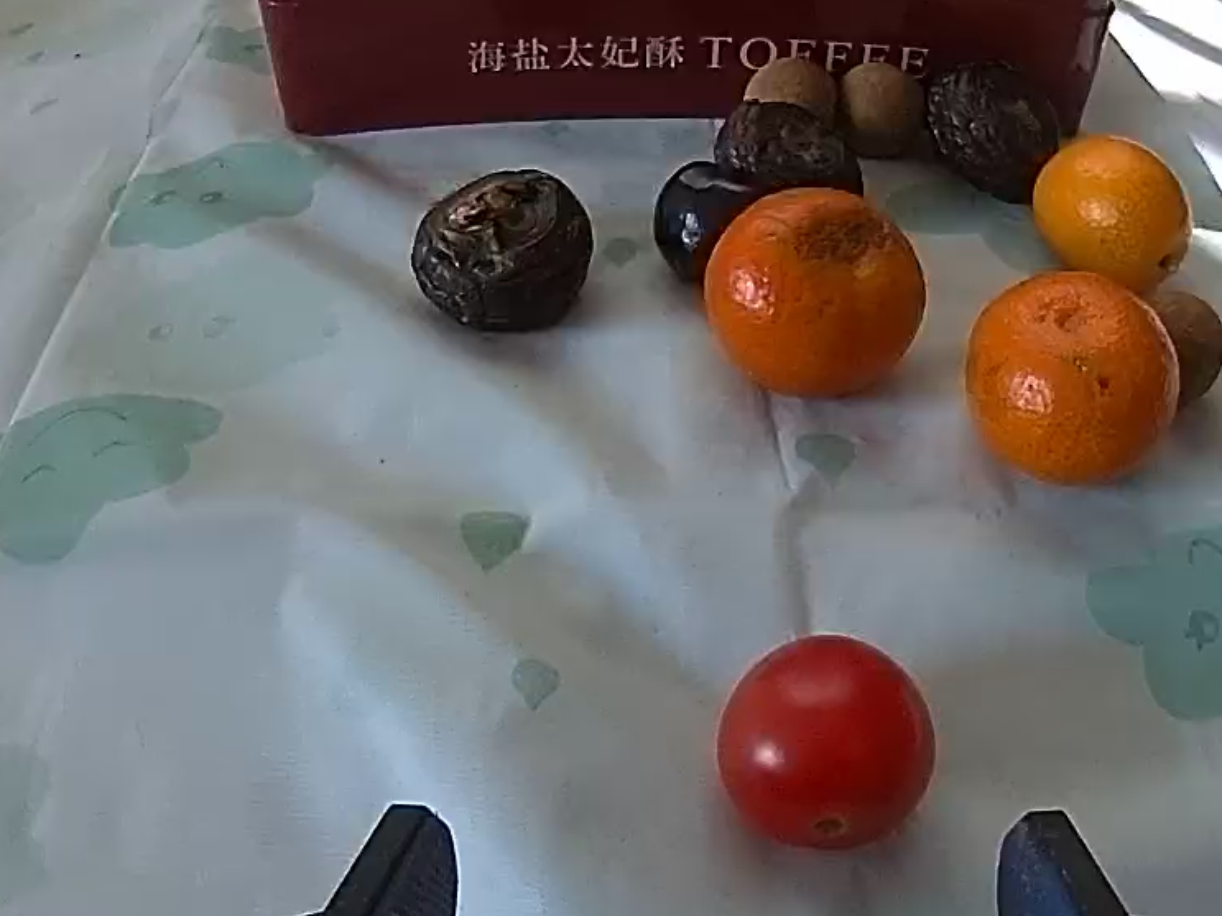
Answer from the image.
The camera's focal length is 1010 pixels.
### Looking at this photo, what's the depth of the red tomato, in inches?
5.2

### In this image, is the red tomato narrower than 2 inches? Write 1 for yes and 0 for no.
1

